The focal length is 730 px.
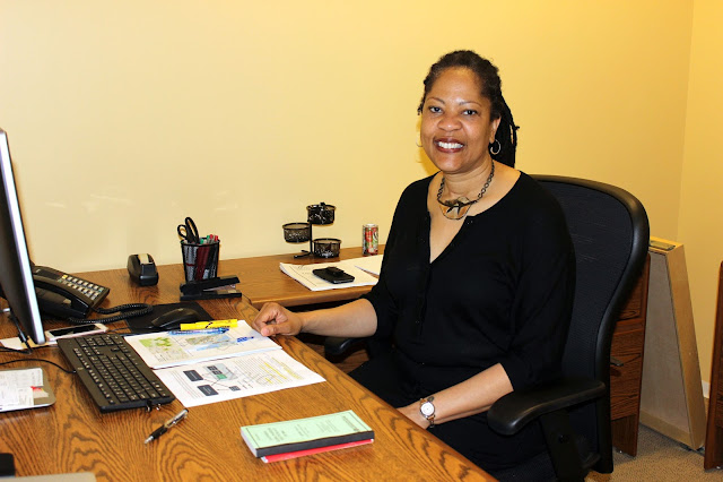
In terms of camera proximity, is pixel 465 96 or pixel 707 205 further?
pixel 707 205

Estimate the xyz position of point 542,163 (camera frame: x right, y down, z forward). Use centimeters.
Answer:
(82, -35, 330)

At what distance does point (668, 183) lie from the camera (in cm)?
362

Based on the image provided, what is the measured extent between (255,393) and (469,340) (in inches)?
22.0

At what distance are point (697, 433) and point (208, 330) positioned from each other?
2.08 m

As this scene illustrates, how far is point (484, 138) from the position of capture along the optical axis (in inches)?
71.2

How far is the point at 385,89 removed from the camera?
2.90m

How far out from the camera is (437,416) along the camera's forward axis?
5.15ft

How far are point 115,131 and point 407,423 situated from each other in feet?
5.43

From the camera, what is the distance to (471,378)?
5.32ft

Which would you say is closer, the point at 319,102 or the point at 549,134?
the point at 319,102

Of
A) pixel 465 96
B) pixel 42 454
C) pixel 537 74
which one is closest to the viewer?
pixel 42 454

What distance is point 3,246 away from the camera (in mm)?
1270

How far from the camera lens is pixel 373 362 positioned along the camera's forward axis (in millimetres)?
2029

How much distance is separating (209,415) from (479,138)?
36.9 inches

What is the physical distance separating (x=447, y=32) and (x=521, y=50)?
1.24 ft

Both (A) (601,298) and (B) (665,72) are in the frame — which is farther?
(B) (665,72)

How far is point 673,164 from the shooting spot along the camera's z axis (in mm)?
3619

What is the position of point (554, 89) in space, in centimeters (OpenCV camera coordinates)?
(86, -67, 325)

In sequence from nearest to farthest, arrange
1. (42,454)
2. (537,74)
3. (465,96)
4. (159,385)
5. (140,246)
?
(42,454) < (159,385) < (465,96) < (140,246) < (537,74)

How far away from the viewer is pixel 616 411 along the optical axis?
2.76 m

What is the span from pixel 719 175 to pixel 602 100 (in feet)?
2.22

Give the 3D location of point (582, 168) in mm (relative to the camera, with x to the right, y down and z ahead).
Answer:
(1023, -338, 3389)
